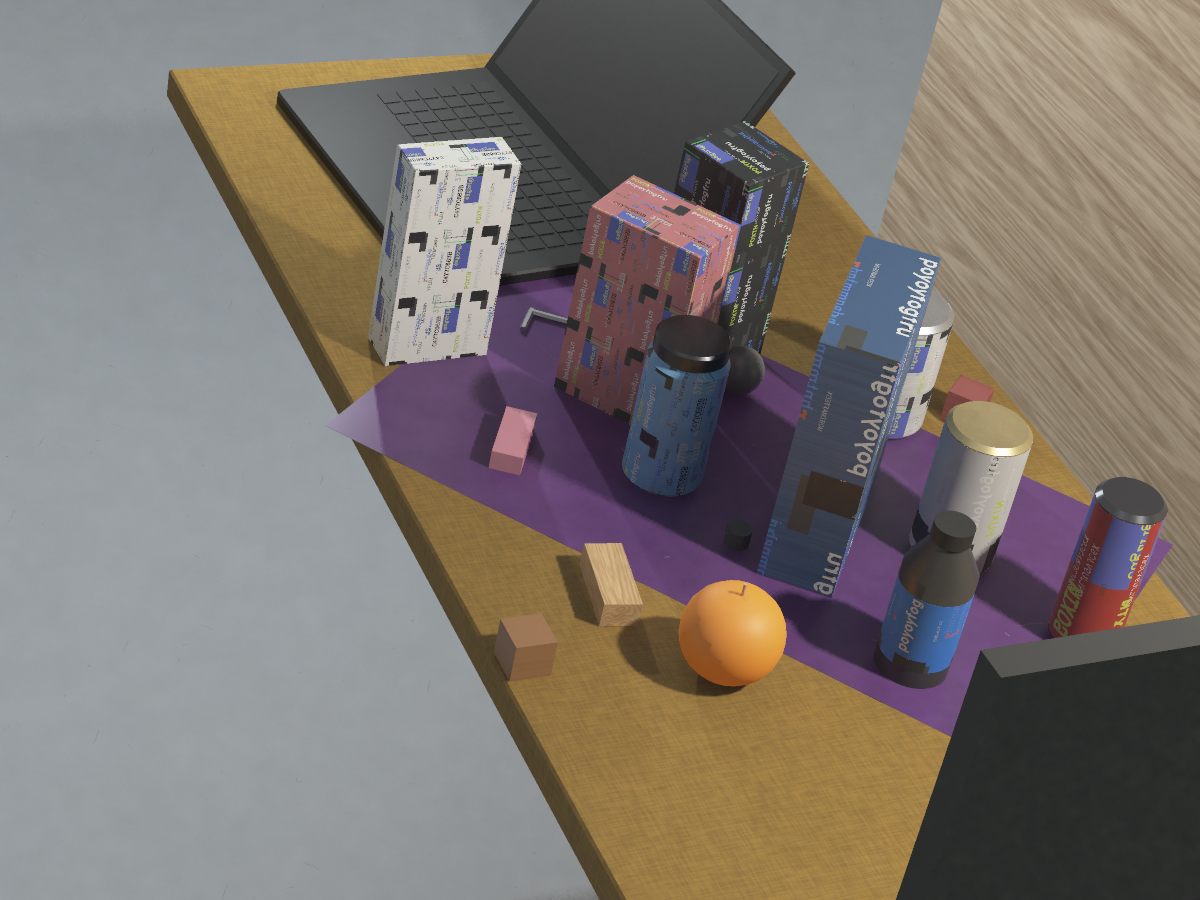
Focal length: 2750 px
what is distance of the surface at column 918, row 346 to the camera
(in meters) 2.14
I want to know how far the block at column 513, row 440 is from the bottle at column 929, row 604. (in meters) 0.36
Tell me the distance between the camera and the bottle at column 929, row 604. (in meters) 1.92
